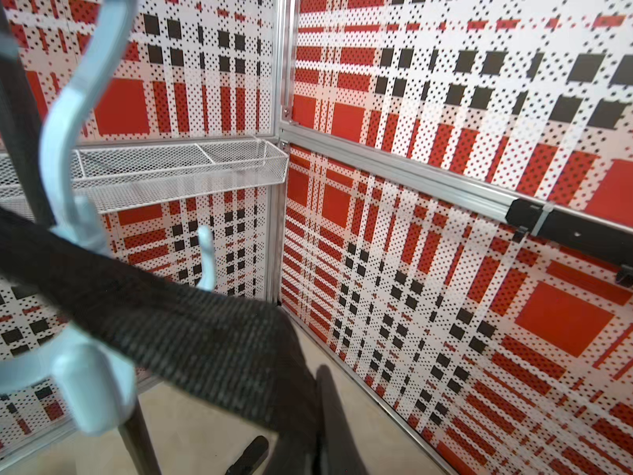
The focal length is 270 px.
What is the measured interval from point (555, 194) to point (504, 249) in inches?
3.17

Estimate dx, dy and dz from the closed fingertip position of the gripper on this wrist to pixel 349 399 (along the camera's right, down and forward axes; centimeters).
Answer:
(7.2, 26.8, 47.2)

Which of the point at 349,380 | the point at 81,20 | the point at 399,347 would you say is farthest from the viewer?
the point at 349,380

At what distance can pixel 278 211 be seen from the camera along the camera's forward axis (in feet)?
2.12

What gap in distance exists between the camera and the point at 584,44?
25.7 centimetres

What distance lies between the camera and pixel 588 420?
13.80 inches

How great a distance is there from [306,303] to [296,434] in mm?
658

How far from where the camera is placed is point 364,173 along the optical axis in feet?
1.53

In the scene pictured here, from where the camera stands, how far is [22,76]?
11.3cm

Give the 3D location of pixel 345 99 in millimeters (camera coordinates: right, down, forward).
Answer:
(48, -219, 450)

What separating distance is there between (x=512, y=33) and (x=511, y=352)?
375 millimetres

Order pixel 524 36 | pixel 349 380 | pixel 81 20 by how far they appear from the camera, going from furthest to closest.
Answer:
pixel 349 380 → pixel 81 20 → pixel 524 36

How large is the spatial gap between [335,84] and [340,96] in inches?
0.87

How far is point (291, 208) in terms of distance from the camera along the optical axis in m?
0.64

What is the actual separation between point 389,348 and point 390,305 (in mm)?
101

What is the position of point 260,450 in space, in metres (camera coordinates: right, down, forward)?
(-0.095, 0.333, 0.447)

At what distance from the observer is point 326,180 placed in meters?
0.53

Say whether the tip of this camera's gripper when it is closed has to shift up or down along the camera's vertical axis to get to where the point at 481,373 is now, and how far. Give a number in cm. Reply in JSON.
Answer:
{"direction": "down", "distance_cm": 15.0}

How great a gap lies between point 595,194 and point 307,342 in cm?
57.8

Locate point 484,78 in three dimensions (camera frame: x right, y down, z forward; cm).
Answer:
(19.4, -17.2, 31.5)

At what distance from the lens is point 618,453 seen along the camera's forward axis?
0.34 m

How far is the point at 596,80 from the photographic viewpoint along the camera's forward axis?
10.15 inches

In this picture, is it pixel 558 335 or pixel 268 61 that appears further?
pixel 268 61

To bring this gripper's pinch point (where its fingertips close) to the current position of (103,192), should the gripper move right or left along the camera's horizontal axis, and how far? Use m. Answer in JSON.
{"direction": "left", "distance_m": 0.279}

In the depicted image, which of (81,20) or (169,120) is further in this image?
(169,120)

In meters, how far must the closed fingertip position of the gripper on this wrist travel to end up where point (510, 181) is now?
0.35

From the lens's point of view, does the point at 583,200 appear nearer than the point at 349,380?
Yes
